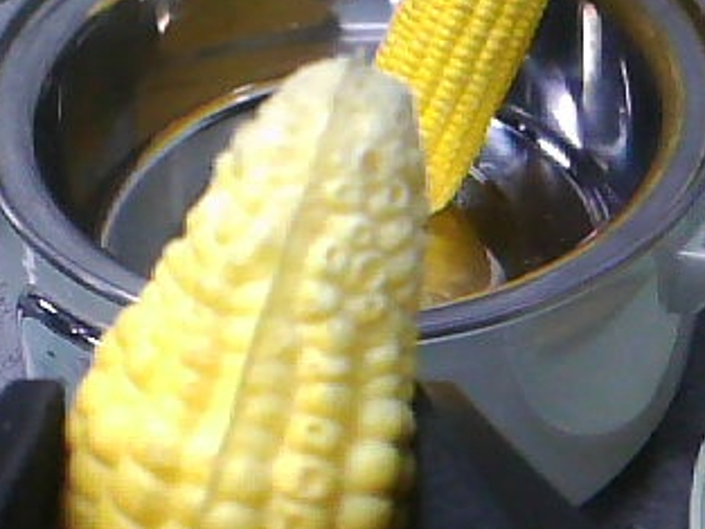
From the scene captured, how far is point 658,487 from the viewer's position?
40.5 cm

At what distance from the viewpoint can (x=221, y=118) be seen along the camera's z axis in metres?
0.45

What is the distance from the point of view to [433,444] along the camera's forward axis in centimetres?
10.5

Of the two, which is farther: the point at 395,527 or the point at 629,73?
the point at 629,73

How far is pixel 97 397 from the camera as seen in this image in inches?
4.38

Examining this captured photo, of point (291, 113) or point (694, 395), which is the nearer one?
point (291, 113)

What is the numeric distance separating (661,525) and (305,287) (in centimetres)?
31.7

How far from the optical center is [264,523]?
0.11m

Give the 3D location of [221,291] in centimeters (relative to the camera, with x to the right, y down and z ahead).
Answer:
(-1.3, 0.3, 10.8)

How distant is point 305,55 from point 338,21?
0.02 metres

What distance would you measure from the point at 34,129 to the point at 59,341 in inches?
3.23

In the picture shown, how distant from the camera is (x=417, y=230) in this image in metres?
0.12

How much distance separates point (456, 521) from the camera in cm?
9.7

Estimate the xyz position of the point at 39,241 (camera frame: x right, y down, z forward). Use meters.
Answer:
(-0.088, -0.006, 0.308)

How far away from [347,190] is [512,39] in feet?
0.94

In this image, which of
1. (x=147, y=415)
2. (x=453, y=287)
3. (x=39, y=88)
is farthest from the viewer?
(x=453, y=287)

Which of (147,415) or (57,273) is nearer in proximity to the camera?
(147,415)

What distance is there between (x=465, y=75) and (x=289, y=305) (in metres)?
0.28

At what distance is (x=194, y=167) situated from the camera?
0.45m

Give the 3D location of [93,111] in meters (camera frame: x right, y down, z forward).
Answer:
(-0.094, -0.056, 0.400)

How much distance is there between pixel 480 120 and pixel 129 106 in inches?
5.26

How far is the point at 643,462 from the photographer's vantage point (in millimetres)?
412

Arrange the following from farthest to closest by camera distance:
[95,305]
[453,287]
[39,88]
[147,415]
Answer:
1. [453,287]
2. [39,88]
3. [95,305]
4. [147,415]
